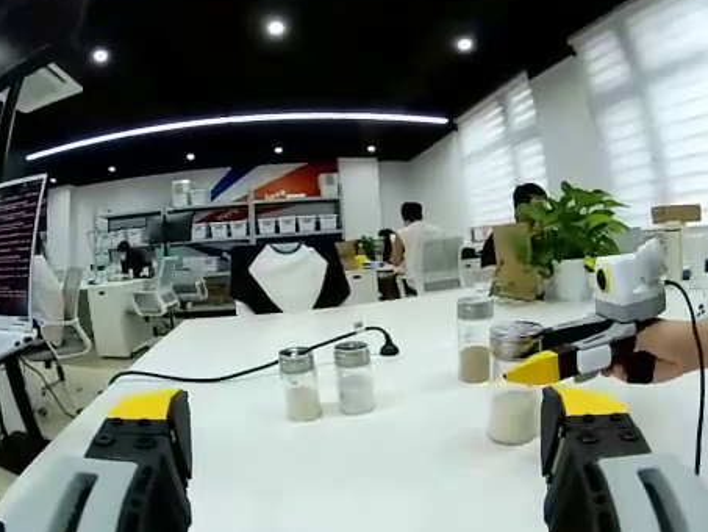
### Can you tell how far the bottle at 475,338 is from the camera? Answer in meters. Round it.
Approx. 0.4 m

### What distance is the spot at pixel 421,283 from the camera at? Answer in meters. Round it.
Approx. 2.7 m

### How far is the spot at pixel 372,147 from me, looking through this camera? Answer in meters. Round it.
Approx. 5.3 m

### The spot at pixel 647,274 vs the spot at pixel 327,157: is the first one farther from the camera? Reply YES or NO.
NO

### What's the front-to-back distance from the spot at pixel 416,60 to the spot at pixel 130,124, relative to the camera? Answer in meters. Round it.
Approx. 0.5 m

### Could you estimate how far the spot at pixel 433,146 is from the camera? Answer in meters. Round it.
Approx. 4.8 m

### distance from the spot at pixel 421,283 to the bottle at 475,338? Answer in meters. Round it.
Approx. 2.3 m

